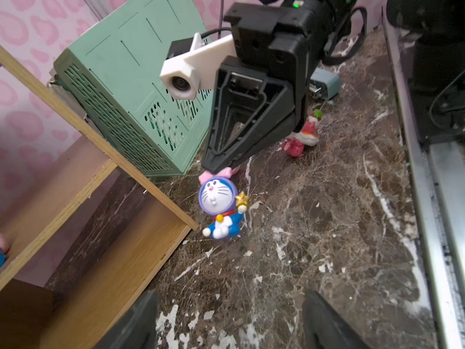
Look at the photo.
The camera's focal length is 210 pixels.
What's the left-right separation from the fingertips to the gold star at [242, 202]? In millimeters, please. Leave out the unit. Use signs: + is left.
-10
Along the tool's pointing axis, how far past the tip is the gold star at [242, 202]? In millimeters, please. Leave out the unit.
64
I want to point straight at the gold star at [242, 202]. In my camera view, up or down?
up
